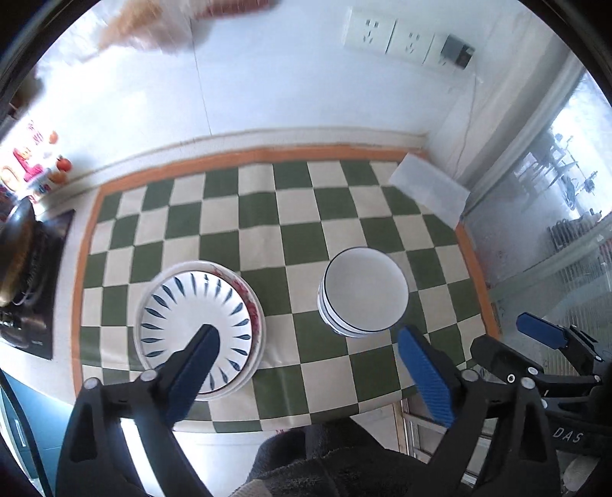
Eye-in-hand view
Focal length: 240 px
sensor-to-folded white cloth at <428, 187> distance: 47.4cm.
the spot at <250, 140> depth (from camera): 46.2cm.
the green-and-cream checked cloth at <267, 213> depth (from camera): 41.7cm.
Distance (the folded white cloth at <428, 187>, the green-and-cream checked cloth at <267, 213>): 36.9cm.
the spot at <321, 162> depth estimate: 48.1cm.
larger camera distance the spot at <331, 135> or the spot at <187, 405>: The spot at <331, 135>.
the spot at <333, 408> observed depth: 29.7cm.
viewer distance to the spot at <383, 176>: 48.5cm.
